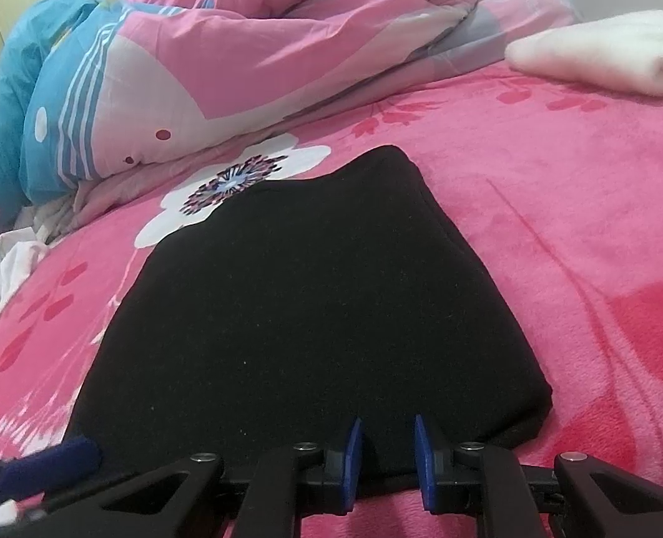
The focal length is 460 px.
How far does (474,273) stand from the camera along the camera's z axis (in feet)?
0.623

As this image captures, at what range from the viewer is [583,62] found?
1.282 ft

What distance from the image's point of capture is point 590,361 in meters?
0.152

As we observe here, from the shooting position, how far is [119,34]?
0.502m

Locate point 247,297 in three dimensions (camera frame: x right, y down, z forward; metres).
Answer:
(-0.045, 0.015, 0.246)

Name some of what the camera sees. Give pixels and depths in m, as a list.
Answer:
- folded white cloth (643,49): 0.318 m

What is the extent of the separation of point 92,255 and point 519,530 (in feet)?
1.949

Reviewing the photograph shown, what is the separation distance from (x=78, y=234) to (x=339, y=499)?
2.331 ft

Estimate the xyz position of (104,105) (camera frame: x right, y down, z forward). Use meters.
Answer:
(-0.308, -0.223, 0.549)

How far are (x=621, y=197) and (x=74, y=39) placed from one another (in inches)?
30.04

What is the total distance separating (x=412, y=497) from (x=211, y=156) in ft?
1.900

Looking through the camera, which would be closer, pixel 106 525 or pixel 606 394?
pixel 106 525

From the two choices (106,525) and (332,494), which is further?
(332,494)

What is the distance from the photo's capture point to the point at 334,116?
23.25 inches

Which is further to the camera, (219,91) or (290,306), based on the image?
(219,91)

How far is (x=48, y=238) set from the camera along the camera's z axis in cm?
73.7

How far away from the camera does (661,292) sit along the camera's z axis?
0.161 meters

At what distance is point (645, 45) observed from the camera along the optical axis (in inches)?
12.62
